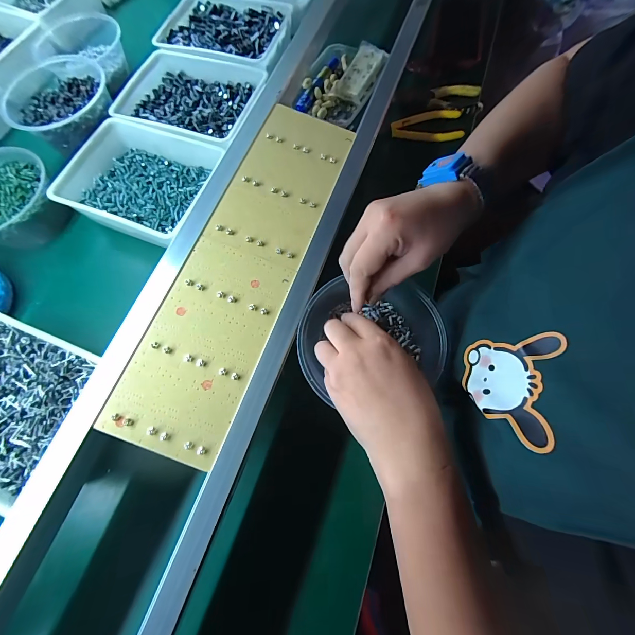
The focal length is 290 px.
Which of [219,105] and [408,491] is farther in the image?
[219,105]

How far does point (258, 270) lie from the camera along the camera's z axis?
12.08 inches

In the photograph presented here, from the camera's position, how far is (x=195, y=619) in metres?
0.279

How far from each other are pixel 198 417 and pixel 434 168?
1.008 feet

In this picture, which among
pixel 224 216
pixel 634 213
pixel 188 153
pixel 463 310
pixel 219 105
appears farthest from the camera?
pixel 219 105

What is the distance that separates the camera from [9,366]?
31.8cm

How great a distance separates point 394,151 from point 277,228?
0.989 ft

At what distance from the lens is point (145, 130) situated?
0.409 m

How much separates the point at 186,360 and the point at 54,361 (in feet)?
0.508

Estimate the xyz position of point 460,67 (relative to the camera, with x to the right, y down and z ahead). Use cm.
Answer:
(23.9, -41.8, 48.9)

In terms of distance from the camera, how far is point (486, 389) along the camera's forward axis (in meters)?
0.214

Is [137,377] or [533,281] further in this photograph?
[137,377]

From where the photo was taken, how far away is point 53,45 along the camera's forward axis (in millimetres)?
554

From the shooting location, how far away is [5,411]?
1.003 feet

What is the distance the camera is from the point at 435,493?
7.37 inches

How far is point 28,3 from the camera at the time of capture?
598 millimetres

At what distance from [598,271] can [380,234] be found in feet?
0.454

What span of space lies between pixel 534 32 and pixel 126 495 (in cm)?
125.4

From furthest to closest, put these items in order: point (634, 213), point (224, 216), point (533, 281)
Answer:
1. point (224, 216)
2. point (533, 281)
3. point (634, 213)

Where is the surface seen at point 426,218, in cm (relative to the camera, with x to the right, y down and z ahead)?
(8.5, -7.7, 22.8)

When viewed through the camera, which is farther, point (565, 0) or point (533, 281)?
point (565, 0)

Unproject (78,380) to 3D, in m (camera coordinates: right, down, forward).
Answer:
(-0.249, 0.066, 0.306)

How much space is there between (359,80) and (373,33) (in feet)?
1.353
